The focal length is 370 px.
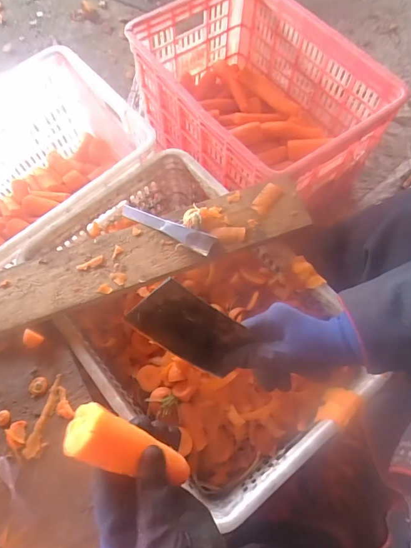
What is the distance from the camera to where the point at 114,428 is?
0.260 metres

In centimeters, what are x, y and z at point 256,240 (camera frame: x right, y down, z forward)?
(7.8, -5.2, 57.8)

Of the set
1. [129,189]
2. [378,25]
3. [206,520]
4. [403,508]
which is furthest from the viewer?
[378,25]

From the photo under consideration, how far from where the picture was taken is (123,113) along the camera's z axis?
712mm

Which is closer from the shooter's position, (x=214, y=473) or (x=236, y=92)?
(x=214, y=473)

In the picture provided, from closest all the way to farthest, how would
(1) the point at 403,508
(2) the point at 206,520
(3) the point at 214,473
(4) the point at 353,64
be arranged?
(2) the point at 206,520 < (1) the point at 403,508 < (3) the point at 214,473 < (4) the point at 353,64

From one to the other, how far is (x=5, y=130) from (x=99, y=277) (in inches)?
20.18

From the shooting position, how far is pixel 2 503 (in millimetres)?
446

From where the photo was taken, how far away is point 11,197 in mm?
893

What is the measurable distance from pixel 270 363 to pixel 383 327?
0.117m

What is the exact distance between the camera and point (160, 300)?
0.354m

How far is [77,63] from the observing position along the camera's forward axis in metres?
0.746

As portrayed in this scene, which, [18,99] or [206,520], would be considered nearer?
[206,520]

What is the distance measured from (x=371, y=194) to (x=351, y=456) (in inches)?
24.75

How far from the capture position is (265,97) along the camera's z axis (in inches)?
37.83

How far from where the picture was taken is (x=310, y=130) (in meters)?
0.914

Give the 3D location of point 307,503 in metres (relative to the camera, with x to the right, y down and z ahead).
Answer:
(0.191, 0.431, 0.690)

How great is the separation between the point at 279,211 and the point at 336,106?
429 millimetres

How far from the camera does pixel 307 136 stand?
917 millimetres

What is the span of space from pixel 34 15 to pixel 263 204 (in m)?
1.215

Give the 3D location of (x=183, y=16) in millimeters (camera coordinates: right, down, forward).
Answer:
(-53, -610, 884)

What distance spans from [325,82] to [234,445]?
790 millimetres

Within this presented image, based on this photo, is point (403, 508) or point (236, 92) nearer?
point (403, 508)
